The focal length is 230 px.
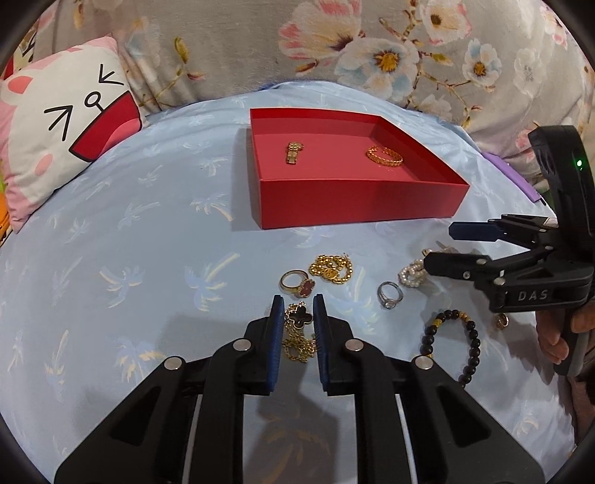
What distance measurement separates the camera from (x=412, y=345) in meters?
0.131

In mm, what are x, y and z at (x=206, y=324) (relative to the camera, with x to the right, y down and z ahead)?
(-59, 53, 132)

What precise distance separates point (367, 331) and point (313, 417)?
0.066 meters

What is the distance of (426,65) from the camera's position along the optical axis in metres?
0.384

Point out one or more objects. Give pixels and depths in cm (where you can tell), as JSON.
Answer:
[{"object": "gold bead chain", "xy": [331, 268]}, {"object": "small gold ring", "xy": [501, 320]}, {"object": "gold watch band", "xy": [294, 153]}, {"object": "pearl bracelet", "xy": [411, 276]}, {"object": "cartoon pillow", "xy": [63, 127]}, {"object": "black clover pendant", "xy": [298, 317], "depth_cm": 12.7}]

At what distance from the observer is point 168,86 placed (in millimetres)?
385

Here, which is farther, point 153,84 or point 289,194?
point 153,84

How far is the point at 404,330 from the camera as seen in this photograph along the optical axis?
13.9cm

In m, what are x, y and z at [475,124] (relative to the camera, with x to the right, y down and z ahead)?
(0.560, -0.367, 0.483)

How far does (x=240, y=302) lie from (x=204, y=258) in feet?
0.164

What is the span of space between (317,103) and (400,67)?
0.259 metres

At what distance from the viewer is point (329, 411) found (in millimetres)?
101

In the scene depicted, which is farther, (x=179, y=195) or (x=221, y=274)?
(x=179, y=195)

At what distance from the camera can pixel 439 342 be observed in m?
0.131

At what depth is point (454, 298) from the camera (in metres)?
0.159

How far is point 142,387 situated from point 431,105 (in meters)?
0.761

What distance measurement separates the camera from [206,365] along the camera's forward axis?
0.067 m
